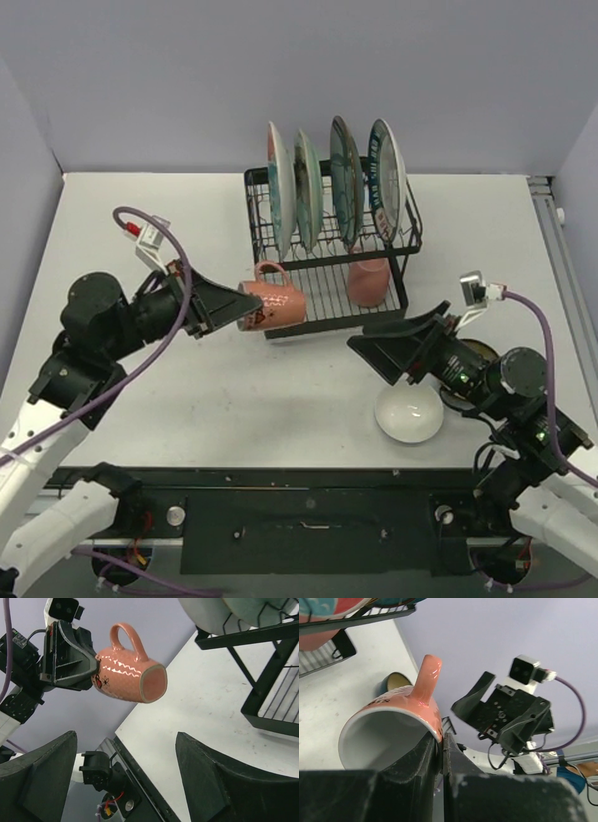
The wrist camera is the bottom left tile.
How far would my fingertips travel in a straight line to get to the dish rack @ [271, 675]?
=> Around 401 mm.
